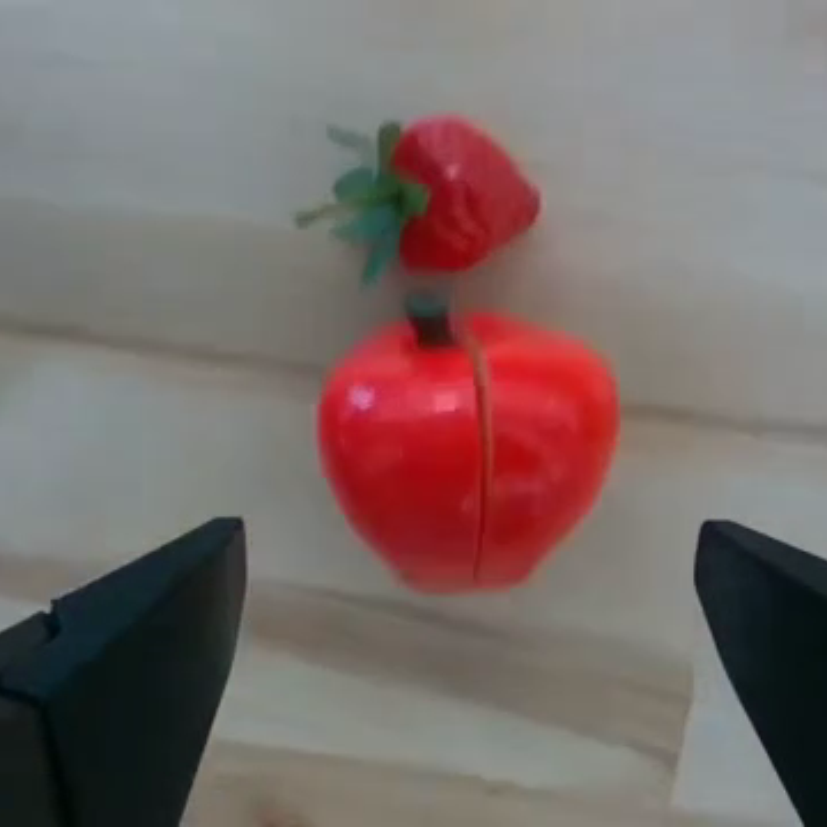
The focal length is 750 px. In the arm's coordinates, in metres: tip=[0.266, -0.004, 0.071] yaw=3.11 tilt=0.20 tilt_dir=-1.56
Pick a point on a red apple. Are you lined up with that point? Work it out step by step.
Red apple: at (469, 449)
Spot straight below the gripper: (464, 509)
Offset right in the image ~ 0.001 m
Offset up in the image ~ 0.011 m
Image right, in the arm's axes = (cos(yaw), sin(yaw)) = (cos(3.11), sin(3.11)) = (-1.000, 0.032)
Image up, in the arm's axes = (-sin(yaw), cos(yaw)) = (-0.032, -1.000)
Move = offset right * image right + offset up * image up = 0.001 * (-1.000, 0.032) + 0.011 * (-0.032, -1.000) = (-0.001, -0.011) m
Goal = tip + move = (0.266, -0.004) + (-0.001, -0.011) = (0.265, -0.015) m
Length of the move = sqrt((-0.001)**2 + (-0.011)**2) = 0.011 m
Lined up (within 0.02 m)? 0.011 < 0.02, so yes
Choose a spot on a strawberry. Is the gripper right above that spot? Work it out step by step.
Strawberry: at (446, 196)
Spot straight below the gripper: (464, 509)
Offset right in the image ~ -0.003 m
Offset up in the image ~ 0.057 m
Image right, in the arm's axes = (cos(yaw), sin(yaw)) = (cos(3.11), sin(3.11)) = (-1.000, 0.032)
Image up, in the arm's axes = (-sin(yaw), cos(yaw)) = (-0.032, -1.000)
Move = offset right * image right + offset up * image up = -0.003 * (-1.000, 0.032) + 0.057 * (-0.032, -1.000) = (0.001, -0.057) m
Goal = tip + move = (0.266, -0.004) + (0.001, -0.057) = (0.267, -0.061) m
Length of the move = sqrt(0.001**2 + (-0.057)**2) = 0.057 m
Lined up (within 0.02 m)? 0.057 >= 0.02, so no
